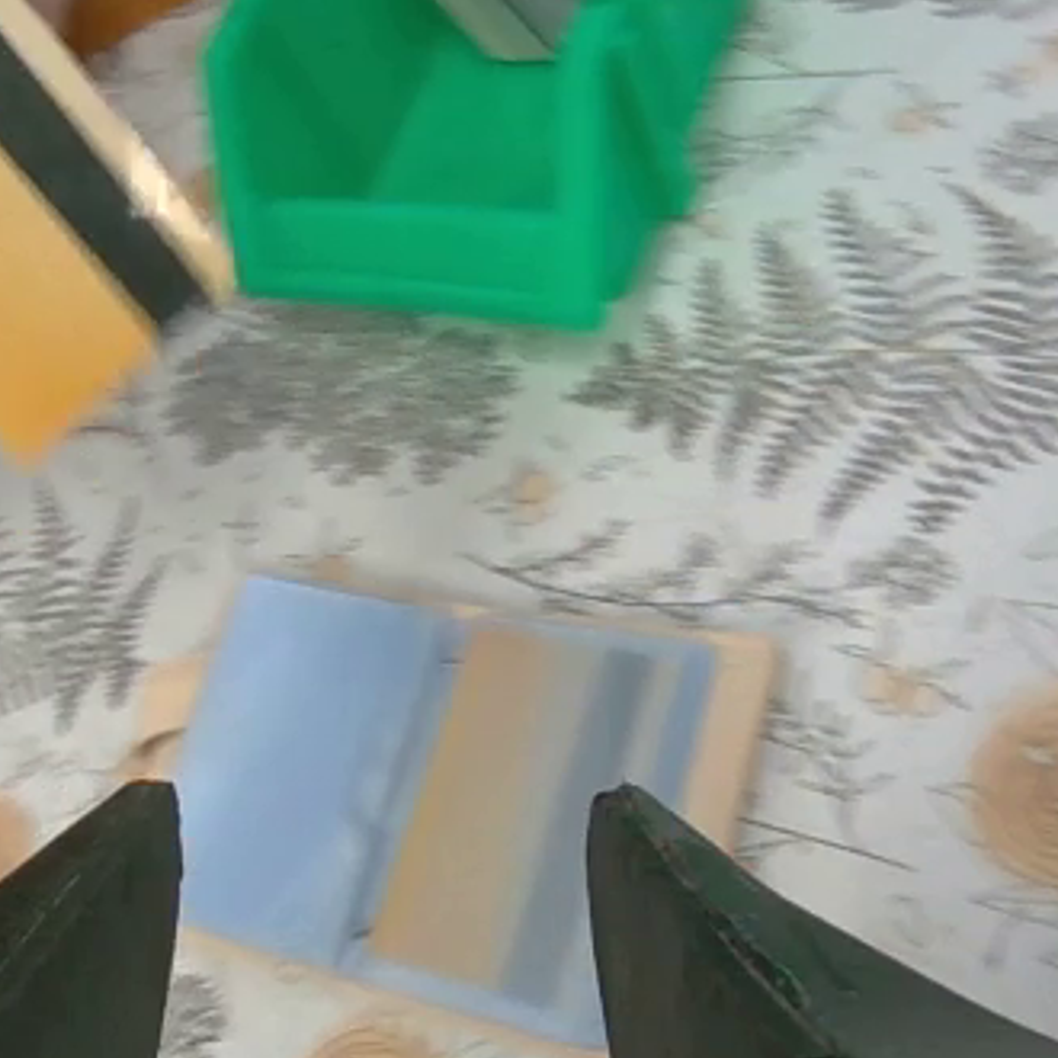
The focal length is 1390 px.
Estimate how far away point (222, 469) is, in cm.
42.0
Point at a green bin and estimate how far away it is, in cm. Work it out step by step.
Pixel: (501, 245)
Endpoints: (209, 94), (703, 94)
Apparent size = 703 − 209 = 494 px
Real size ≈ 13.2 cm
Depth = focal length × real size / apparent size = 1390 × 13.2 / 494 = 37.1 cm
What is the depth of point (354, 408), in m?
0.407
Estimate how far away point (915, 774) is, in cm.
30.0
